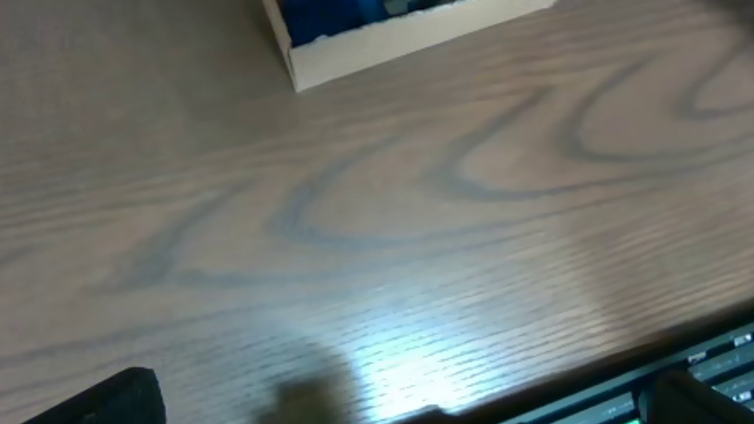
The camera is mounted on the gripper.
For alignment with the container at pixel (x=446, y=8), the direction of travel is right.
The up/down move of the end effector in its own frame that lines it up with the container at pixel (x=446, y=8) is 4.6 cm up.
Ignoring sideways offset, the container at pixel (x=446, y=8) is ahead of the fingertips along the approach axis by 23.3 cm.
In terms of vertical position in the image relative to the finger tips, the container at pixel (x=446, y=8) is further up.
